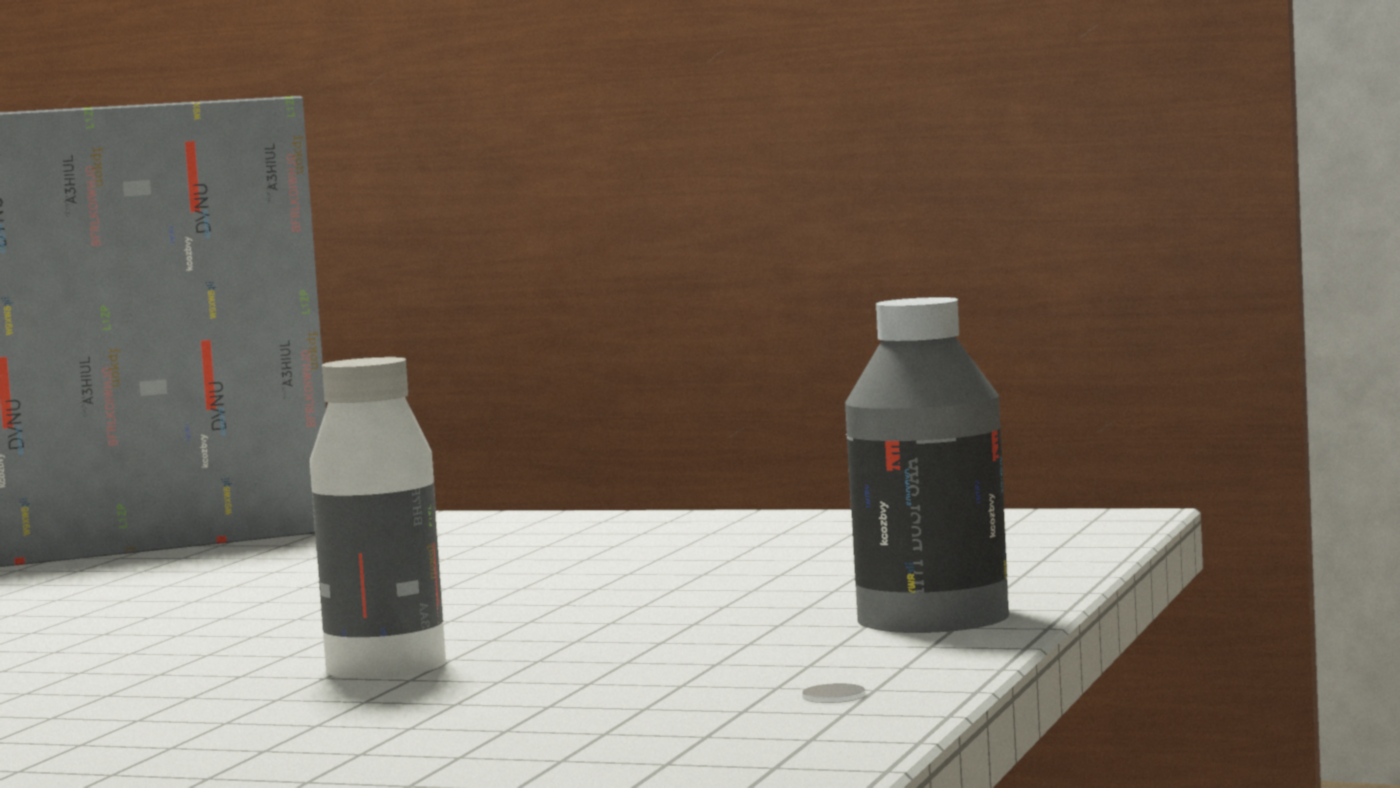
What is the length of the bottle at (926,479) at its widest or tallest, whichever is longer (inches)? Digits only.
Answer:
4.8
How wide must the gripper open to fit around the bottle at (926,479) (inches)? Digits only.
Answer:
2.2
What's the distance to the bottle at (926,479) from the camera position (inches)? Digits only.
Answer:
37.8
